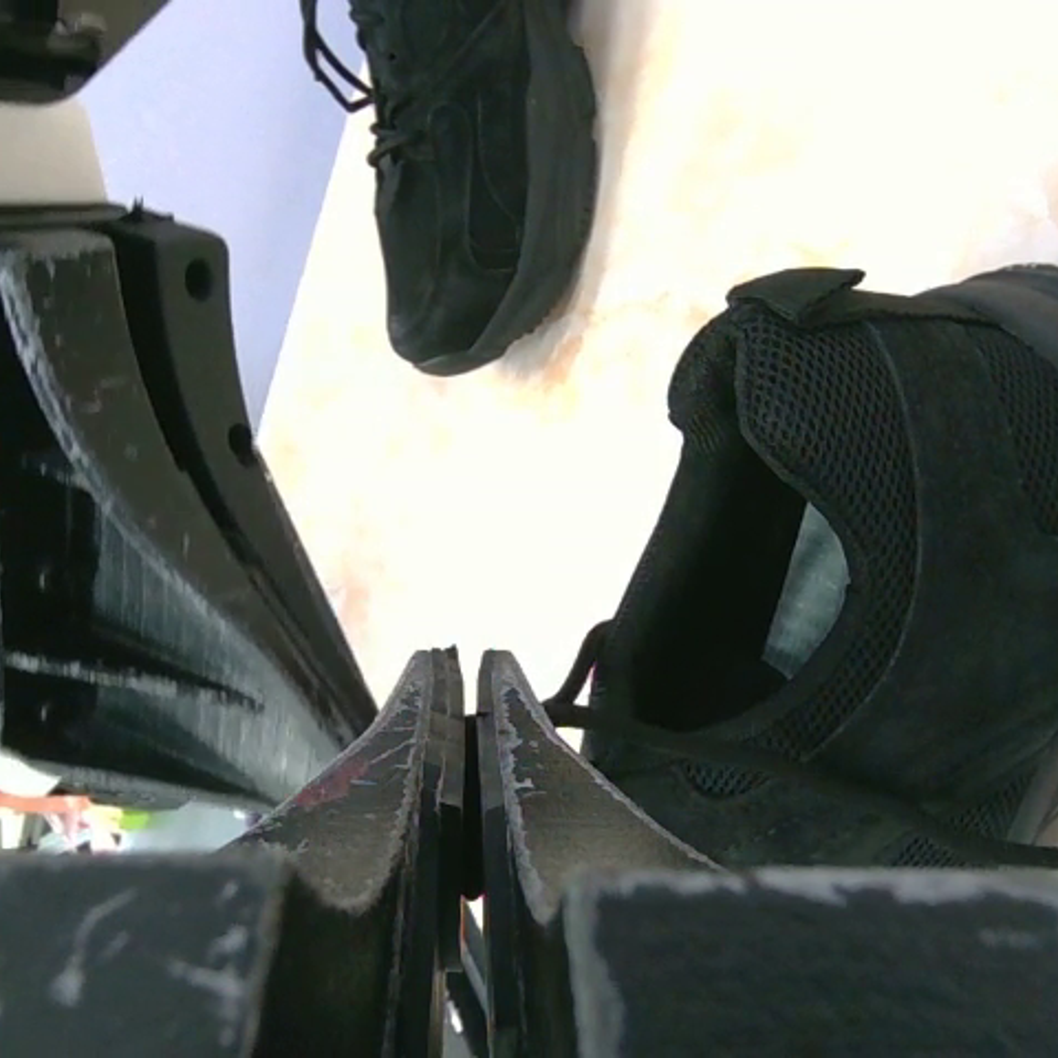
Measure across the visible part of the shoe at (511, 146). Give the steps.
Real size: about 9.4 cm
Edges: (377, 188), (594, 122)
Size in pixels = sqrt((594 - 377)^2 + (188 - 122)^2) = 227 px
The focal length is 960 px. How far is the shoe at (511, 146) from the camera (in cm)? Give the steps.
Distance = focal length * real size / size in pixels = 960 * 9.4 / 227 = 39.8 cm
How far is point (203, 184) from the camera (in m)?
0.696
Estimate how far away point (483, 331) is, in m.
0.395
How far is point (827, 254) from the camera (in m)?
0.290
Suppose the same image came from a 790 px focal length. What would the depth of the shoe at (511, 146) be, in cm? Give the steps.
Distance = focal length * real size / size in pixels = 790 * 9.4 / 227 = 32.7 cm
